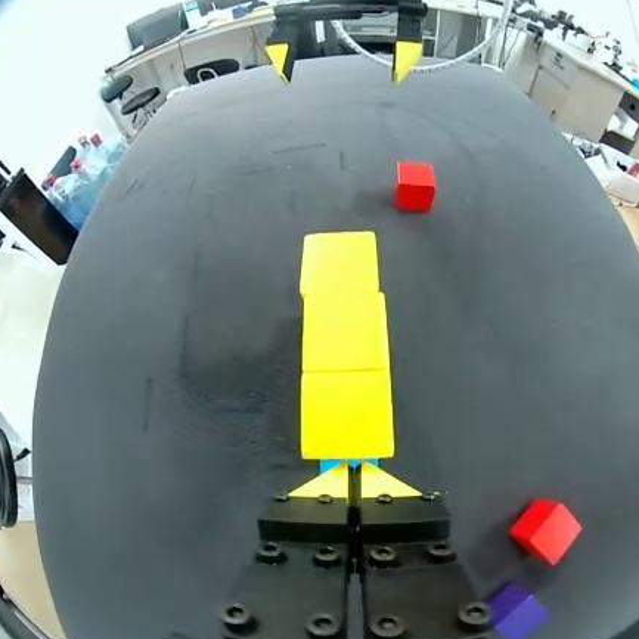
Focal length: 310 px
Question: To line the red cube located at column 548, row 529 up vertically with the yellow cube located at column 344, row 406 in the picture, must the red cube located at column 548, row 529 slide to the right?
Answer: no

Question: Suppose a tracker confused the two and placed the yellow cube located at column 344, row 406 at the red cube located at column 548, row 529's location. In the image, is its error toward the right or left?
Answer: right

